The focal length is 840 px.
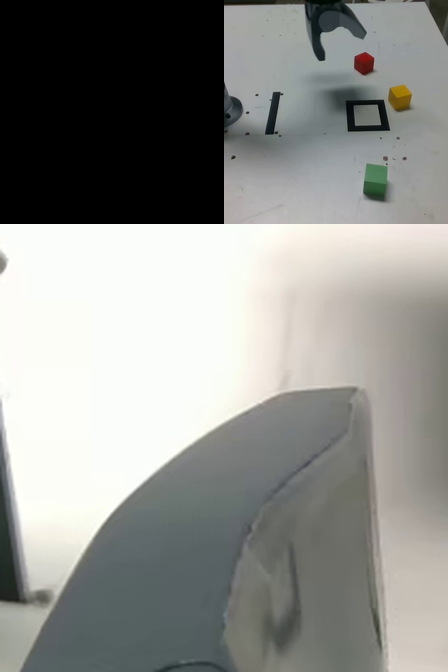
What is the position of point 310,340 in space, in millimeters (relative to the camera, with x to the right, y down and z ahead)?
(27, -33, 253)

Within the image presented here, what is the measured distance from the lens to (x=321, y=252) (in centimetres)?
23.7

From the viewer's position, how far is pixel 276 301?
0.814 feet

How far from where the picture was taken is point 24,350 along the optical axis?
27.1 cm

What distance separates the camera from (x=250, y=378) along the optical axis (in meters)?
0.264

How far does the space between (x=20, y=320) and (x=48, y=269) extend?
0.020m

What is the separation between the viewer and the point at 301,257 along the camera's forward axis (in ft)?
0.785

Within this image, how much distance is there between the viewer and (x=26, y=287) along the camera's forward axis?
259 mm

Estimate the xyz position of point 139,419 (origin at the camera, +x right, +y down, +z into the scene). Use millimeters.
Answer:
(-26, -9, 279)

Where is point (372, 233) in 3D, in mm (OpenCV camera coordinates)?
(42, -60, 231)

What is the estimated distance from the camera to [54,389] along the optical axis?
27.8 centimetres

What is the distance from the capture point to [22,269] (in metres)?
0.256

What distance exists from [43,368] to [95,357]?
0.057ft

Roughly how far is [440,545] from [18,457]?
0.149 m

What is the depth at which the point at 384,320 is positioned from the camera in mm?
245
